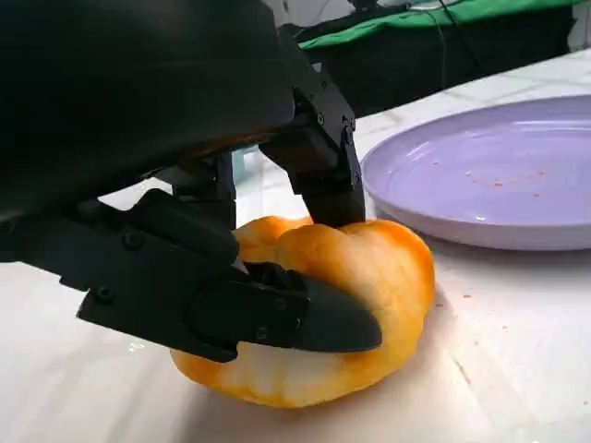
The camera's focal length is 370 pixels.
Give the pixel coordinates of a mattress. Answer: I don't see a mattress.
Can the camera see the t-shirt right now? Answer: no
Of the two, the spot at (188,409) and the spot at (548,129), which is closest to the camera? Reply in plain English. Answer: Between the spot at (188,409) and the spot at (548,129), the lens is nearest to the spot at (188,409).
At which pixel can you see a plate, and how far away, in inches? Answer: (498,176), 9.6 inches
